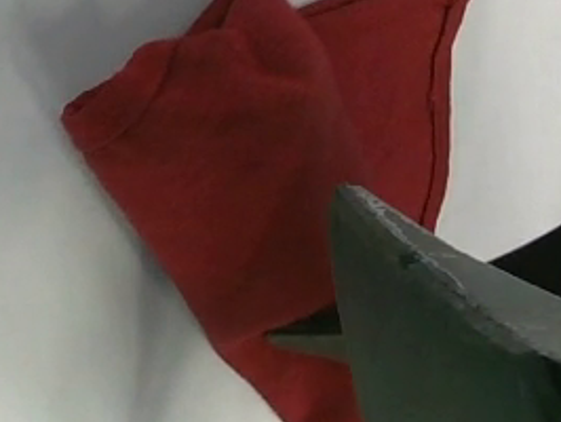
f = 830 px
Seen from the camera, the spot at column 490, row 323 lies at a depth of 0.09 meters.
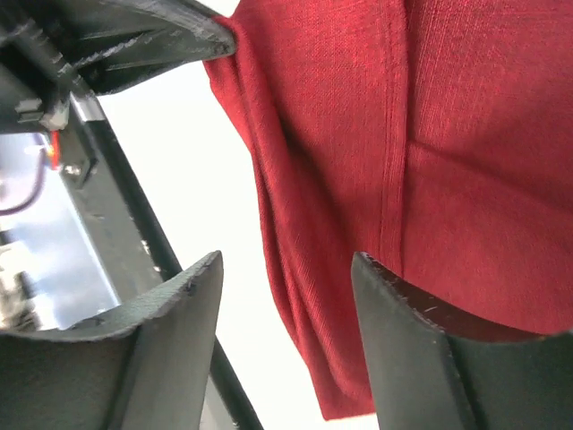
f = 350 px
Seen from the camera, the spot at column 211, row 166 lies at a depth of 0.26 meters.
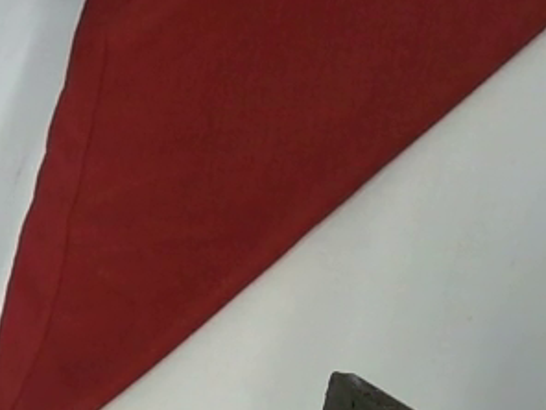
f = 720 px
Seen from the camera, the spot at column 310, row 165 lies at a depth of 0.45 meters.
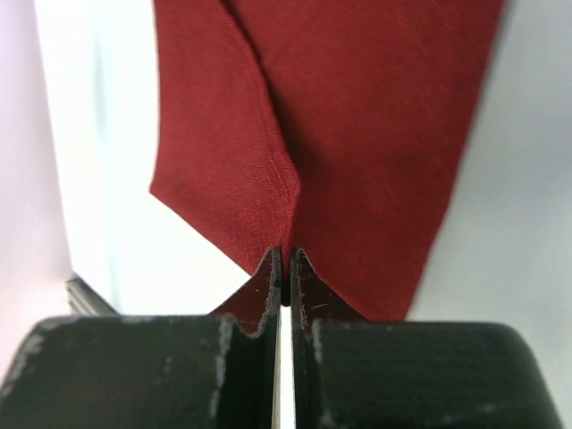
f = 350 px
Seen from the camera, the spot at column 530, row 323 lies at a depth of 0.13 meters.
